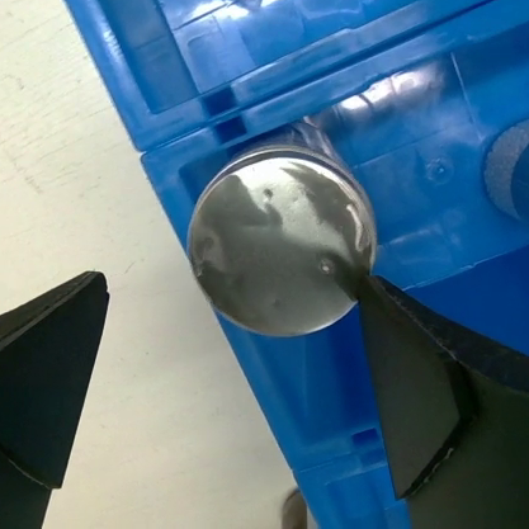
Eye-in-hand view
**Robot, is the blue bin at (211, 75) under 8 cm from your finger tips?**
no

